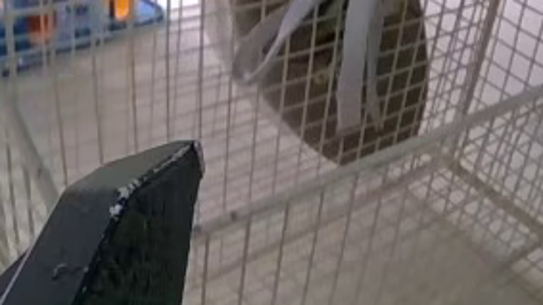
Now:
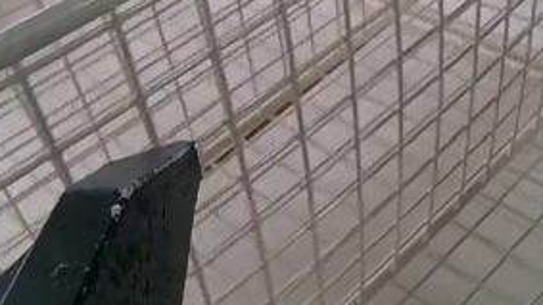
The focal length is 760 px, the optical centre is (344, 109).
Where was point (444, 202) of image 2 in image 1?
out of view
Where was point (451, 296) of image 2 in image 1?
out of view
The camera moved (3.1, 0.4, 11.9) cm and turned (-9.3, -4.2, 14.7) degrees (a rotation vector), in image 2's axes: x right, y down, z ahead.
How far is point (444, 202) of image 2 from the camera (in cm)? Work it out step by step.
In image 1: out of view, so can't triangulate
Depth ≈ 25.2 cm
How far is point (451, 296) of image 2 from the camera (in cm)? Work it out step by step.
In image 1: out of view, so can't triangulate
Depth ≈ 22.6 cm
